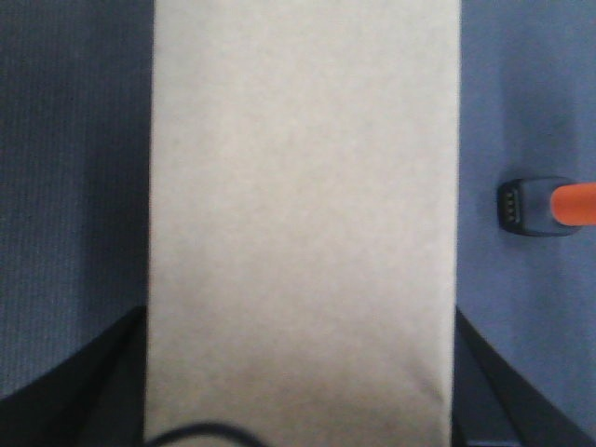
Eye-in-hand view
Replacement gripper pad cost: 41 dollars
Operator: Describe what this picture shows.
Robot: A large, plain beige block-like object fills the middle of the view over a dark blue-grey surface, with dark gripper parts at the bottom and a small black and orange object on the right.
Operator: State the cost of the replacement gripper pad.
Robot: 41 dollars
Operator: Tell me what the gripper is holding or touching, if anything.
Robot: It seems to be holding or touching a large, plain beige block-like object, though the contact isn't clearly visible.
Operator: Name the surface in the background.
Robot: A dark blue-grey, finely ribbed surface
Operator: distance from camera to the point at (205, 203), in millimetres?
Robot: 77
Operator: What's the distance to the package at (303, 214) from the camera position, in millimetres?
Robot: 77
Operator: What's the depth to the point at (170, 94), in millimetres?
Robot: 79
